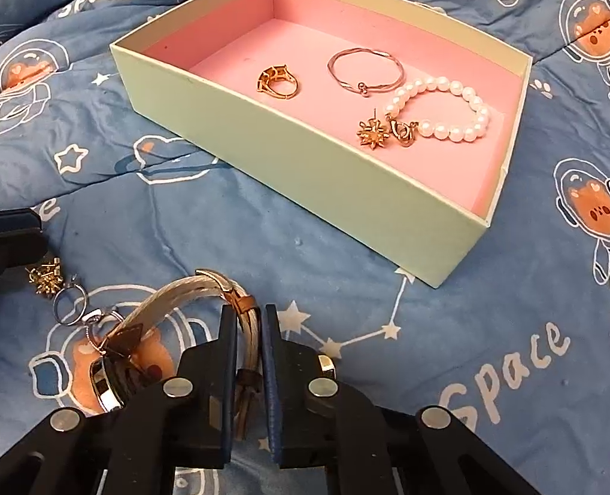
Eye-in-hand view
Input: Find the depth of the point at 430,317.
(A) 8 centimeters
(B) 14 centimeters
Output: (B) 14 centimeters
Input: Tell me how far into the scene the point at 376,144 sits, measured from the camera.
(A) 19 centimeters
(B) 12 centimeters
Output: (A) 19 centimeters
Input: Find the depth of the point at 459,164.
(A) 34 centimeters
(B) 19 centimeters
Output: (B) 19 centimeters
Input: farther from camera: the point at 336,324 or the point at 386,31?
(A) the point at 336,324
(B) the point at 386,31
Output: (B) the point at 386,31
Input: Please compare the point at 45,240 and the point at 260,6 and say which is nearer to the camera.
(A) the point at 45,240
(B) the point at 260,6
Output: (A) the point at 45,240
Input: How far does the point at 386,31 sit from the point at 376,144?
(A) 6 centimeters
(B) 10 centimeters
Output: (B) 10 centimeters
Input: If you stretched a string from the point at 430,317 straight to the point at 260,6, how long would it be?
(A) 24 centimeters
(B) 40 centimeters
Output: (A) 24 centimeters
